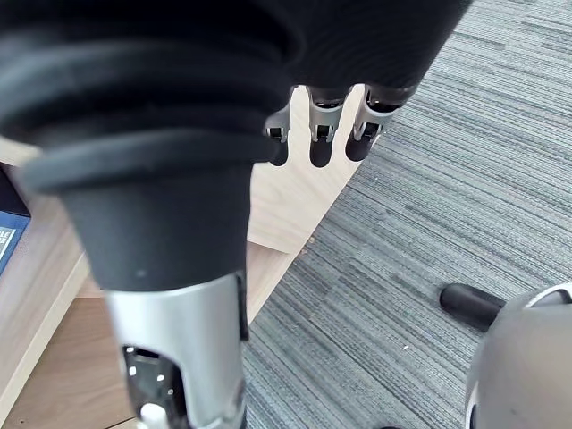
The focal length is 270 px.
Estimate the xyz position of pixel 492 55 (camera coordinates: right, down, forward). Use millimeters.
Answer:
(487, -386, 600)

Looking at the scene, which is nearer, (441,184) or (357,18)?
(357,18)

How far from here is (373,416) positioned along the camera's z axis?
543 mm

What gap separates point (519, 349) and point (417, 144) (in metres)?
0.576

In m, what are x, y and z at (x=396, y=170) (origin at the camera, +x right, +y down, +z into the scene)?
(0.278, -0.131, 0.636)

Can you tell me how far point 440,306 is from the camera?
0.539m

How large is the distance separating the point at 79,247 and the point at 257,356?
51.8 centimetres

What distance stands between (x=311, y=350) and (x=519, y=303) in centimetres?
50.4

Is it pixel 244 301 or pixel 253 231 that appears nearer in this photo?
pixel 244 301

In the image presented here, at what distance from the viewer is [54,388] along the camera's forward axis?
42.5 centimetres

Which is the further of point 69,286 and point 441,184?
point 441,184

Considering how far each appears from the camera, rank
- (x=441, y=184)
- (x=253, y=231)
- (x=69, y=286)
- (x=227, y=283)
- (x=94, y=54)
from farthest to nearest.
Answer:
(x=441, y=184), (x=253, y=231), (x=69, y=286), (x=227, y=283), (x=94, y=54)

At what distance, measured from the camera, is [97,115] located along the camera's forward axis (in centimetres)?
4.3

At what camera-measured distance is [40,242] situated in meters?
0.315

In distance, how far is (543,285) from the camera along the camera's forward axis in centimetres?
48.0

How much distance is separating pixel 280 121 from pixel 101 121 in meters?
0.123

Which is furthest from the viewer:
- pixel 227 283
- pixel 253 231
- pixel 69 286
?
pixel 253 231

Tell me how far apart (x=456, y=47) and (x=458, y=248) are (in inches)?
19.20

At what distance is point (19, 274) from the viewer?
1.067 feet

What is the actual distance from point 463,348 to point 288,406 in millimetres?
388

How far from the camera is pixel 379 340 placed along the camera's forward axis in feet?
1.869

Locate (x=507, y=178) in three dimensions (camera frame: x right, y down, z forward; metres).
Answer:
(0.462, -0.096, 0.540)

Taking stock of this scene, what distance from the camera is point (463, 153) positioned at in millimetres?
583
